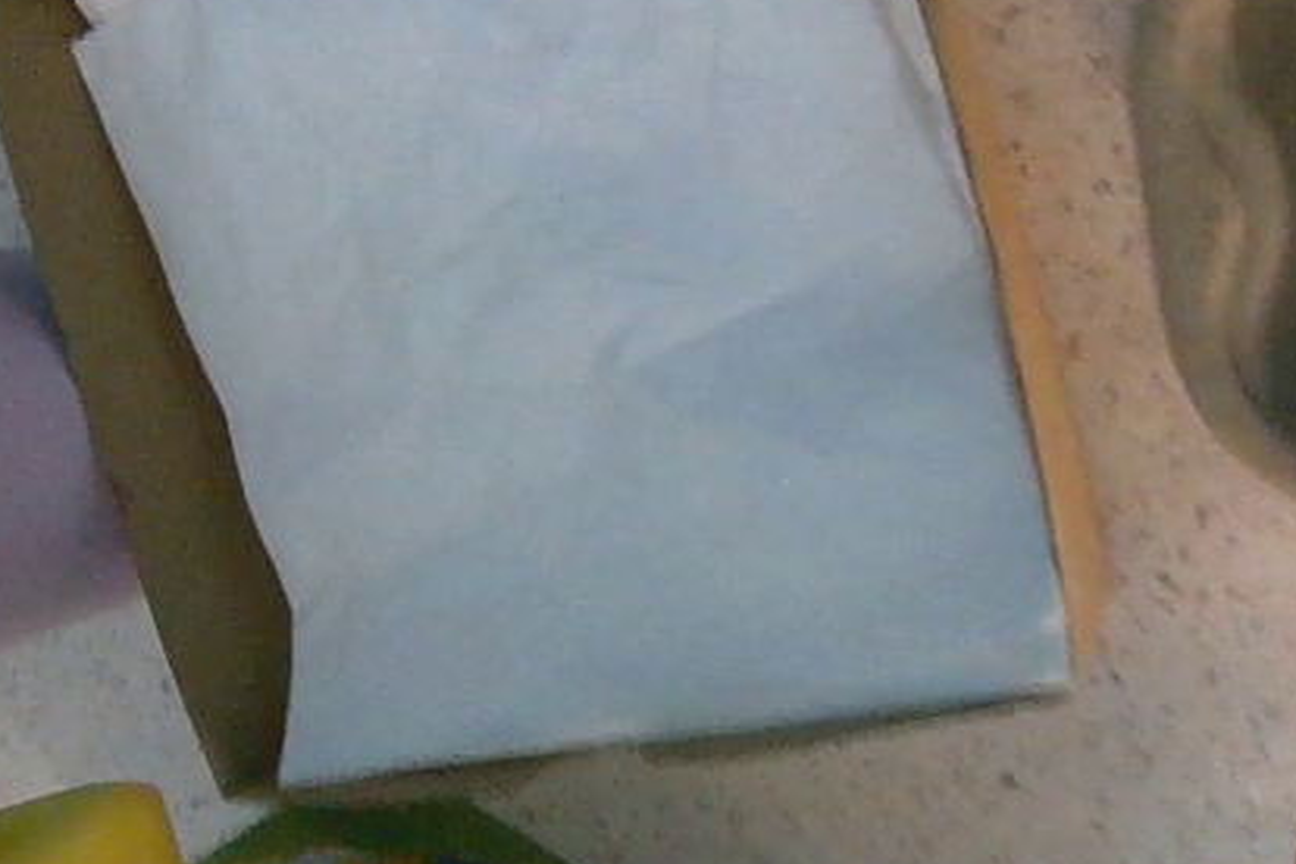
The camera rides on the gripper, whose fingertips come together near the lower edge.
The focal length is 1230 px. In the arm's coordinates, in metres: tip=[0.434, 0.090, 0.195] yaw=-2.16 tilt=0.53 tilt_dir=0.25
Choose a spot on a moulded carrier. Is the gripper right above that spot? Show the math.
Moulded carrier: at (1278, 158)
Where the gripper would land: (1033, 508)
Error right in the image ≈ 0.037 m
Error up in the image ≈ 0.057 m
Image right, in the arm's axes = (cos(yaw), sin(yaw)) = (cos(-2.16), sin(-2.16)) = (-0.556, -0.831)
Image up, in the arm's axes = (-sin(yaw), cos(yaw)) = (0.831, -0.556)
Move = error right × image right + error up × image up = 0.037 × (-0.556, -0.831) + 0.057 × (0.831, -0.556) = (0.027, -0.062) m
Goal = tip + move = (0.434, 0.090) + (0.027, -0.062) = (0.461, 0.028) m
Distance to move = √(0.027² + (-0.062)²) = 0.068 m
Lined up (within 0.02 m)? 0.068 ≥ 0.02, so no
